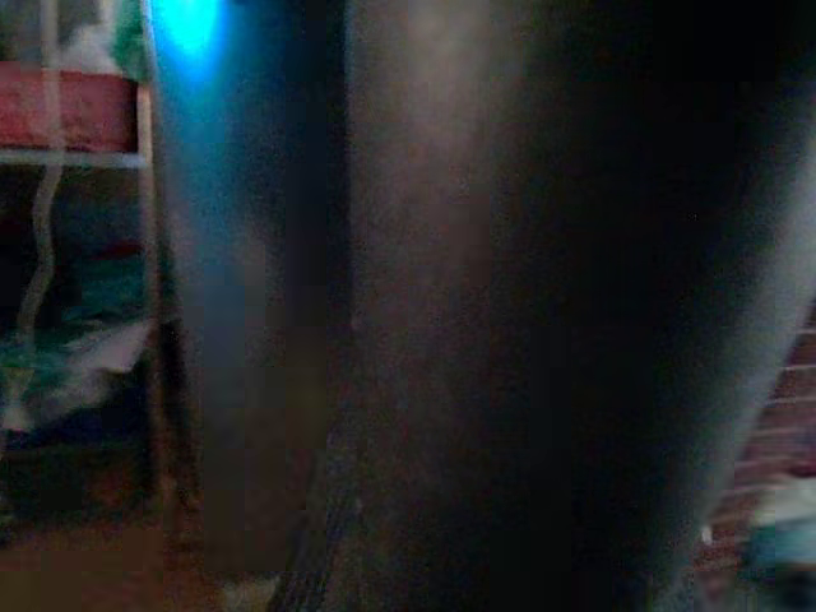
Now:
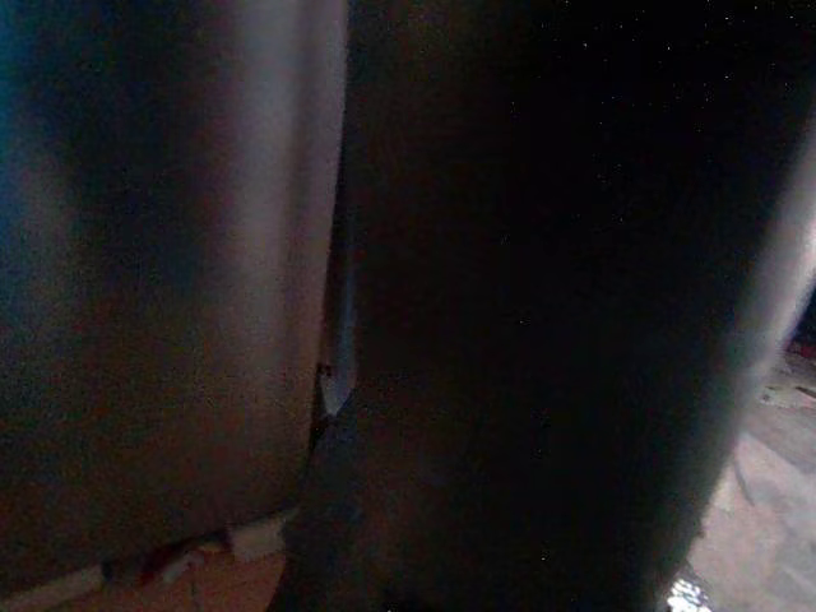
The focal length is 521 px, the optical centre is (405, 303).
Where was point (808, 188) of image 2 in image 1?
out of view
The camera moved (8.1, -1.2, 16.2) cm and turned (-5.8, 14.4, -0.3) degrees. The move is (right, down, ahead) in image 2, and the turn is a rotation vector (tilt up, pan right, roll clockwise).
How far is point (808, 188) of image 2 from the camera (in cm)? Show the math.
In image 1: out of view, so can't triangulate
Depth by eye ≈ 4.8 cm
